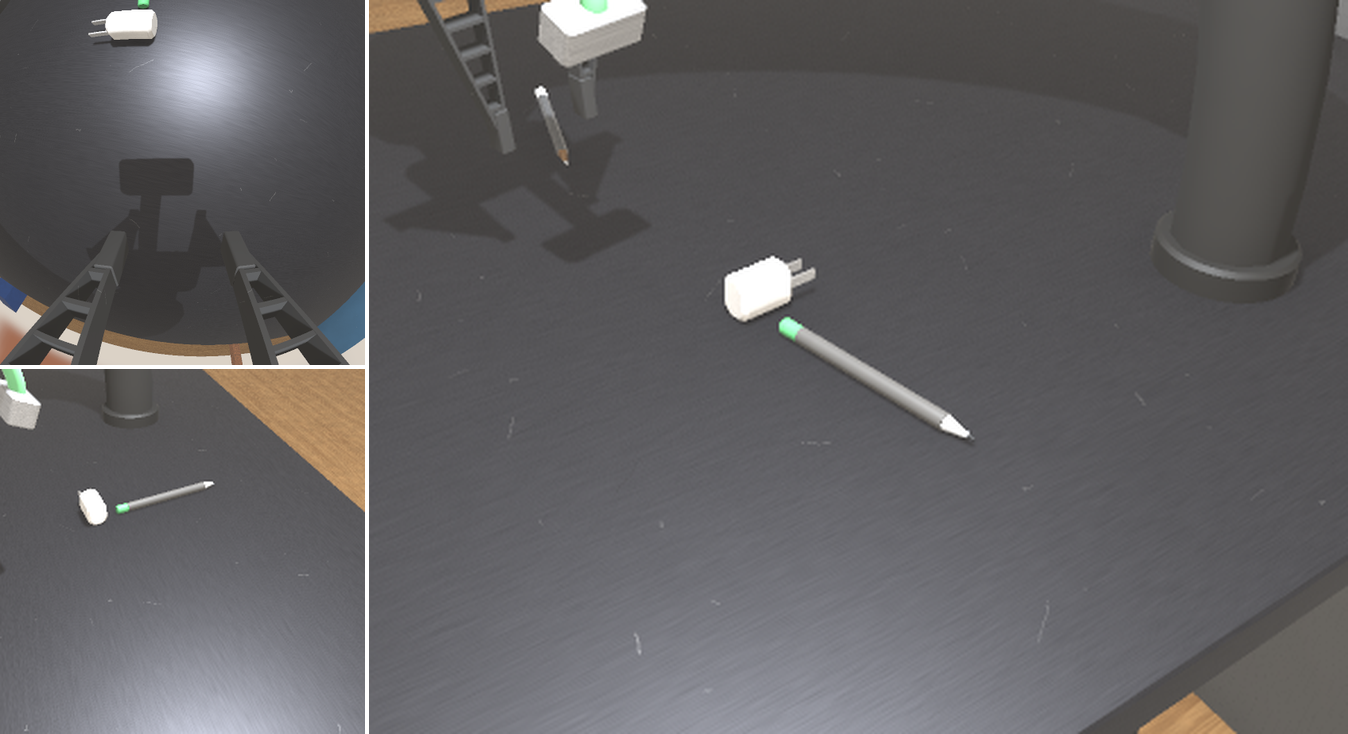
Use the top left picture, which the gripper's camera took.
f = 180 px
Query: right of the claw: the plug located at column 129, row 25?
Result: no
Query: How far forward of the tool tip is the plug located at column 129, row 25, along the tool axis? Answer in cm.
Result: 5.0 cm
